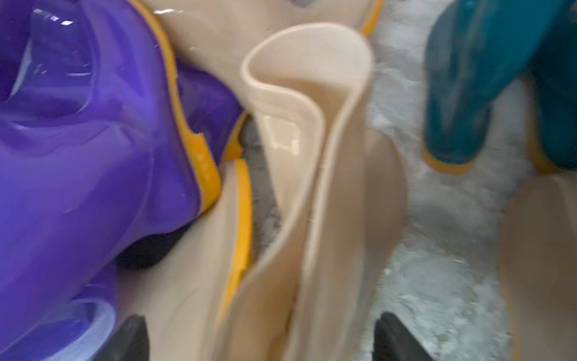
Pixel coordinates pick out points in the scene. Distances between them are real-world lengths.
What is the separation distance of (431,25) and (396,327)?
1.639ft

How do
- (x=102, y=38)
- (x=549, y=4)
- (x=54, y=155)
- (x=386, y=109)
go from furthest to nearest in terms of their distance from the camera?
(x=386, y=109), (x=102, y=38), (x=54, y=155), (x=549, y=4)

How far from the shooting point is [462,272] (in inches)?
14.31

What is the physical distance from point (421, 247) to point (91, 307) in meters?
0.300

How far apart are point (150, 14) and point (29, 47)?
13.9cm

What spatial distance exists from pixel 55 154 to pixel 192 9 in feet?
0.671

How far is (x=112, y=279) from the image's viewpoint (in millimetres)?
279

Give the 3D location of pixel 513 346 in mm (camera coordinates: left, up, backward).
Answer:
(-182, -123, -327)

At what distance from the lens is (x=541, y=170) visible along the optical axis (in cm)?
37.7

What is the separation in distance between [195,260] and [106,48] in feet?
0.658

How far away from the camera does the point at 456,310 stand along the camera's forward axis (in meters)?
0.351

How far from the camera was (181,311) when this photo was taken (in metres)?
0.307

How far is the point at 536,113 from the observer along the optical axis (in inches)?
14.59

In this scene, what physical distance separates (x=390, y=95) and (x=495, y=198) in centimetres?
16.2

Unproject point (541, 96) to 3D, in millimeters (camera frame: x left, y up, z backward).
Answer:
(-243, 78, -357)

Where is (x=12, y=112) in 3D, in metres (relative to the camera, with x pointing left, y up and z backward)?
(0.283, 0.064, -0.343)

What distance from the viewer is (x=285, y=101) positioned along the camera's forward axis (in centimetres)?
15.7

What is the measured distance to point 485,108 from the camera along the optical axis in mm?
304

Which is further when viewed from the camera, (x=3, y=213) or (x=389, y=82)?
(x=389, y=82)

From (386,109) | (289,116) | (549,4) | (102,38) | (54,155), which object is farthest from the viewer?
(386,109)

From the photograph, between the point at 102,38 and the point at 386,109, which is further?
the point at 386,109

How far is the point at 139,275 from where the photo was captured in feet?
1.077

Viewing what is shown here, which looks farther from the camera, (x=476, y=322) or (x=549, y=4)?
(x=476, y=322)
